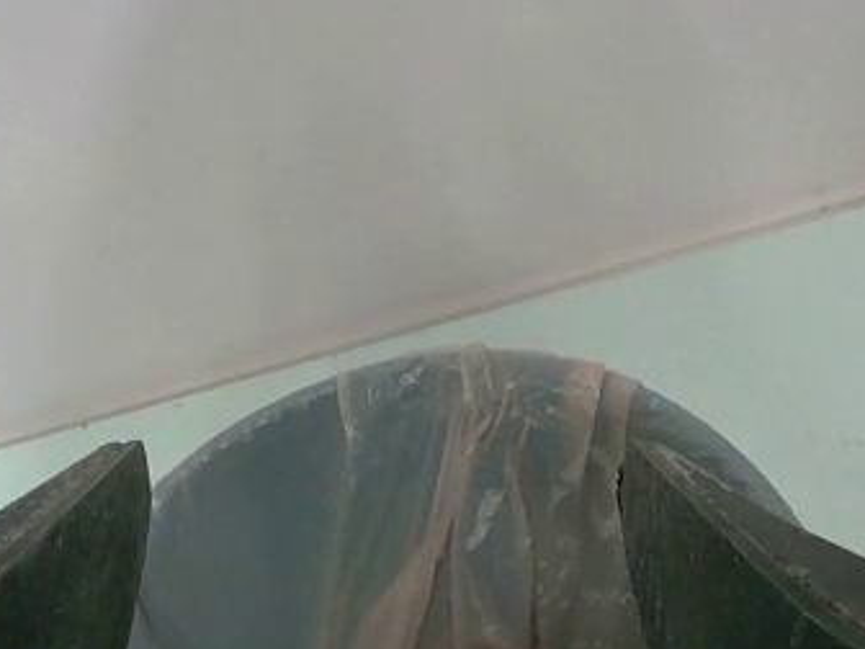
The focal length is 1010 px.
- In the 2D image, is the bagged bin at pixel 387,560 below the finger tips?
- Yes.
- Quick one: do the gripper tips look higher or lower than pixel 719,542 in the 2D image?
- Higher.
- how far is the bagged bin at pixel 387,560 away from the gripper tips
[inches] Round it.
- 9 inches.
